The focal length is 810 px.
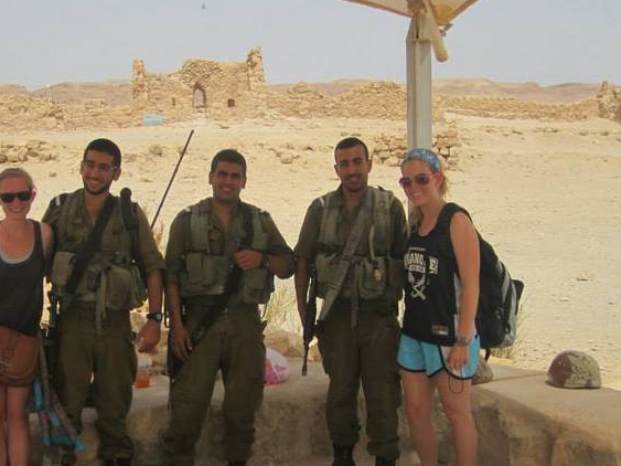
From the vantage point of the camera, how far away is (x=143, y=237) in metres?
3.65

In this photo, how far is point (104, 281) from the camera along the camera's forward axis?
11.4 feet

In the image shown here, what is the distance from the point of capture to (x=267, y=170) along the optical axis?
16761 millimetres

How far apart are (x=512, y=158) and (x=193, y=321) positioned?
55.8ft

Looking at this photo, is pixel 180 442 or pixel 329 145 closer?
pixel 180 442

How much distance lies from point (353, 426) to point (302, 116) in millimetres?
26005

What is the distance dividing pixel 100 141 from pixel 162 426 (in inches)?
58.3

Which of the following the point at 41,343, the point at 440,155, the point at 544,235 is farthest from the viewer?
the point at 440,155

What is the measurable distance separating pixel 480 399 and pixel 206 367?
4.64 ft

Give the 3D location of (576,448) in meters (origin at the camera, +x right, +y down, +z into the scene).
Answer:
(1.17, 0.95, 3.60)

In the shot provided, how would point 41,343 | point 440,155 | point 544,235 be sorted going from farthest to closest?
point 440,155 > point 544,235 > point 41,343

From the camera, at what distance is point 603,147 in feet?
71.9

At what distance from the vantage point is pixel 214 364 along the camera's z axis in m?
3.78

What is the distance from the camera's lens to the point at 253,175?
16.4 metres

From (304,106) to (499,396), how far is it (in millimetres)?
26116

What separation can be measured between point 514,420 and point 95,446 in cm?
203

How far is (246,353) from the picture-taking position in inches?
148

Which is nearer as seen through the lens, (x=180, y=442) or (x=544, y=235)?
(x=180, y=442)

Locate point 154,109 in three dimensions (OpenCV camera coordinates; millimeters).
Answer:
(-5436, -4294, 28385)

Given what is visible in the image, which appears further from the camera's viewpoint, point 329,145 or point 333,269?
point 329,145

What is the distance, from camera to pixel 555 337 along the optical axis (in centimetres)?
753

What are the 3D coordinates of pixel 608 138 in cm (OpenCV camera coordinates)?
(821, -259, 2312)

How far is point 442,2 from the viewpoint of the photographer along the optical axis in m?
4.90
